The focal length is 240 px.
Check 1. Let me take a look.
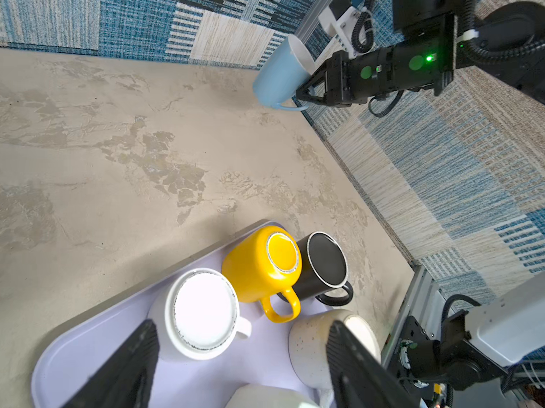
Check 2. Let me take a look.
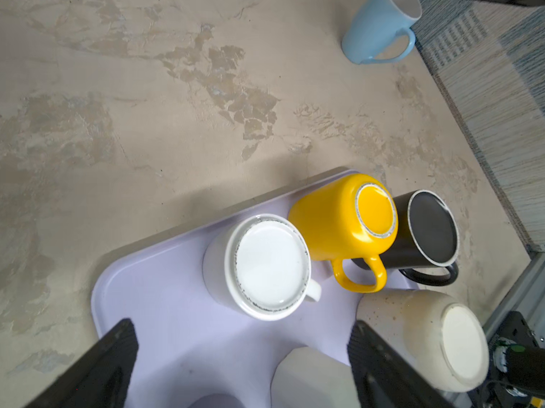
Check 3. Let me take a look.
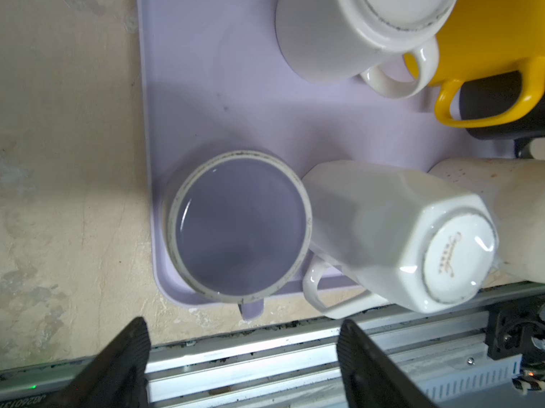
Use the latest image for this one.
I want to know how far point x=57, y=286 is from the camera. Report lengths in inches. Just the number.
6.8
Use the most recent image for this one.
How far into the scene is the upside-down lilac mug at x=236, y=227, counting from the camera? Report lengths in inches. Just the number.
4.7
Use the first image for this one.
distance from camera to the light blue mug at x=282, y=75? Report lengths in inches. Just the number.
16.2
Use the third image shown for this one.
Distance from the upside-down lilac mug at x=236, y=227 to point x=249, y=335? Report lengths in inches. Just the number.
6.2
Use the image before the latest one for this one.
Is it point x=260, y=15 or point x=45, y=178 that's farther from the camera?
point x=260, y=15
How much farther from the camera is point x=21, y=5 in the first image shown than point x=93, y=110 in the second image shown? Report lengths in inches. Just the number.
2.7
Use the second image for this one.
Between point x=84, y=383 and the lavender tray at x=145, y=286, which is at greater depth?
lavender tray at x=145, y=286
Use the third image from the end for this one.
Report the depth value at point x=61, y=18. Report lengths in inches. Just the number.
13.8
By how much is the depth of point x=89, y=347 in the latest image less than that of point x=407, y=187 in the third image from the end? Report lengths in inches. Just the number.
20.7
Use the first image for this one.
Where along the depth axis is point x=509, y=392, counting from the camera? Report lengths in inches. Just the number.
26.4
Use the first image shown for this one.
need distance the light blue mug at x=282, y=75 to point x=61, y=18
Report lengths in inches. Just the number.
14.8
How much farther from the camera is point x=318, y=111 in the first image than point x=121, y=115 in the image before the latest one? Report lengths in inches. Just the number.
21.8
